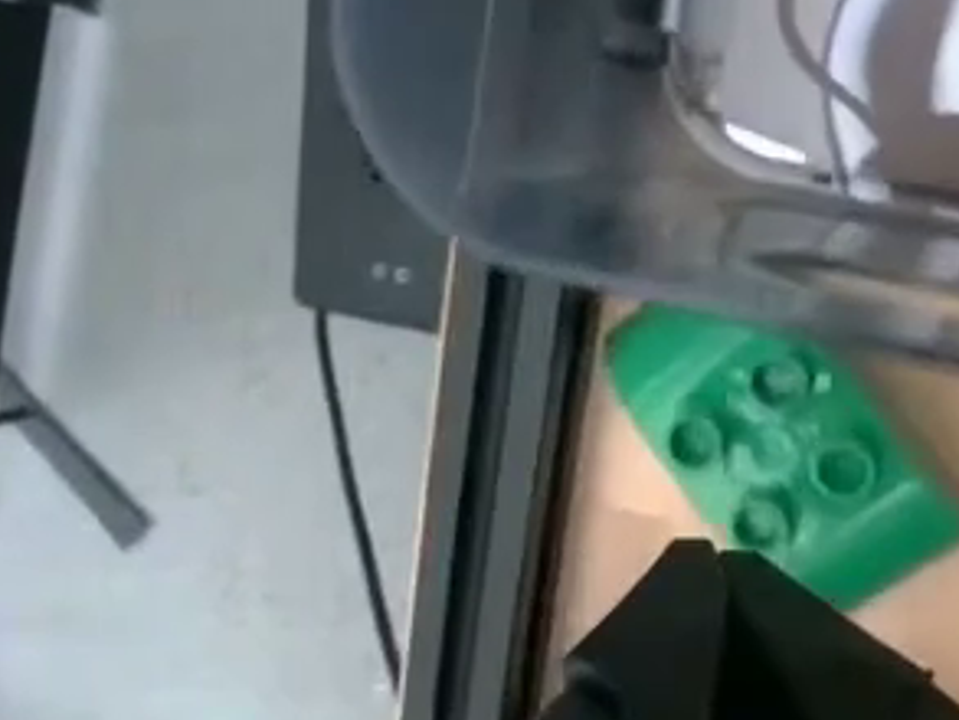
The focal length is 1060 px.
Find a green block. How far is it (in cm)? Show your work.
Location: (793, 450)
Edge pixels: (699, 513), (855, 377)
Size in the image = √((855 - 699)² + (513 - 377)²) = 207 px
Actual size ≈ 3.1 cm
Distance = focal length × actual size / size in the image = 1060 × 3.1 / 207 = 15.9 cm
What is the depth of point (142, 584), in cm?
135.2
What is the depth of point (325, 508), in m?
1.24
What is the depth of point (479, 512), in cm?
17.9
